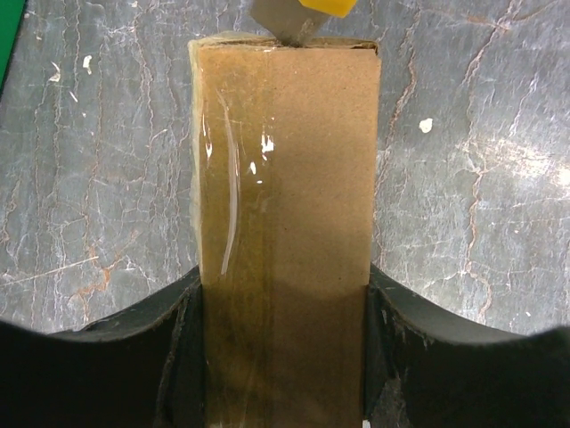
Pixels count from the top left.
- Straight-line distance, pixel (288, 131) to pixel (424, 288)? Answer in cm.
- 13.1cm.
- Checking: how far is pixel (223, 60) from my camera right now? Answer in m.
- 0.096m.
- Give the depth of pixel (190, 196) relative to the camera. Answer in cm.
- 20.9cm.
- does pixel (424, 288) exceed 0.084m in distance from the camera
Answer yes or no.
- Yes.
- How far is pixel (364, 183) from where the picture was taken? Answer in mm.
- 100mm.
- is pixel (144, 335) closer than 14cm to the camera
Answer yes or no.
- Yes.
